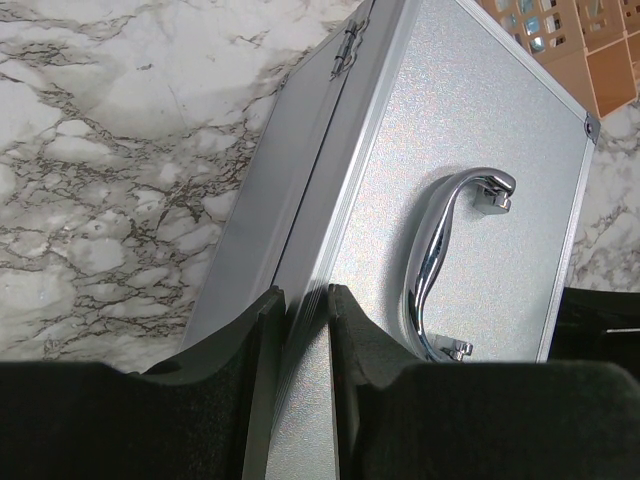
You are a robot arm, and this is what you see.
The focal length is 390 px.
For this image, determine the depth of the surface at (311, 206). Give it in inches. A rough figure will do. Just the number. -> 6
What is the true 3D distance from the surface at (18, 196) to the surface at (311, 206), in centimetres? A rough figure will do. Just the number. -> 19
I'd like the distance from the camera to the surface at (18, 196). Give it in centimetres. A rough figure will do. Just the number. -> 23
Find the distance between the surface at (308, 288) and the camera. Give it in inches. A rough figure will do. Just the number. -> 6
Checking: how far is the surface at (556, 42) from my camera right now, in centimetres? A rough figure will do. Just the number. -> 38
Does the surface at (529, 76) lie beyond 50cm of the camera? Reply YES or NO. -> NO
